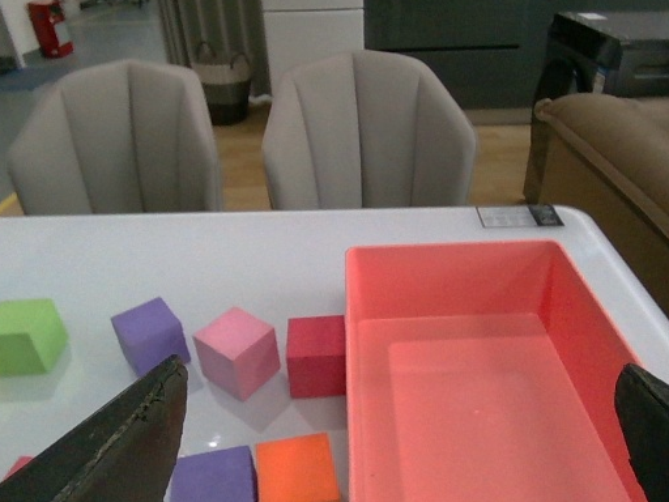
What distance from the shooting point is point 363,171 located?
3.738ft

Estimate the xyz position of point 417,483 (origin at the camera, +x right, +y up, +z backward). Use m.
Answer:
(0.073, -0.205, -0.451)

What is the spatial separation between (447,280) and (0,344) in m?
0.50

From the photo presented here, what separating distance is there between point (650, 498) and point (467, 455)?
41.8 cm

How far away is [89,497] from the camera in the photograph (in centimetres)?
7.0

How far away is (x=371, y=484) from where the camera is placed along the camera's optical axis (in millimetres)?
450

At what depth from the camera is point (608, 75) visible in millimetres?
1678

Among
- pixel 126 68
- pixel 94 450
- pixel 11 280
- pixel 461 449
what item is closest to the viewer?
pixel 94 450

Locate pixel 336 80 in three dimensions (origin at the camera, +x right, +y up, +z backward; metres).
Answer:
(0.005, 0.351, -1.078)

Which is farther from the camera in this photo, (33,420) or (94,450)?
(33,420)

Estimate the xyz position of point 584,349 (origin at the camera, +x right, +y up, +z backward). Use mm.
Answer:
(255, -101, -515)

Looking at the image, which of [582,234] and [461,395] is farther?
[582,234]

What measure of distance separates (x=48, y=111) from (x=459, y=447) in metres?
1.11

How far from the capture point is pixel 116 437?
0.08 metres

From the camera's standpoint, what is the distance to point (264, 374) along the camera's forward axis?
0.56m

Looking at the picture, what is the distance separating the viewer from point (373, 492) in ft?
1.45

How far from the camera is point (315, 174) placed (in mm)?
1118

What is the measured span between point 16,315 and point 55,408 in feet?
0.38

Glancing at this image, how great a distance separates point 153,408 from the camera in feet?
0.28

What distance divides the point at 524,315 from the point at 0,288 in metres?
0.72

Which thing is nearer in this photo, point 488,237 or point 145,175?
point 488,237

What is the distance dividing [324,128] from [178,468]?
81.2 cm

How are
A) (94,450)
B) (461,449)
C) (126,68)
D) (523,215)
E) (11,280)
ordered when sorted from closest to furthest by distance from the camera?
(94,450) < (461,449) < (11,280) < (523,215) < (126,68)
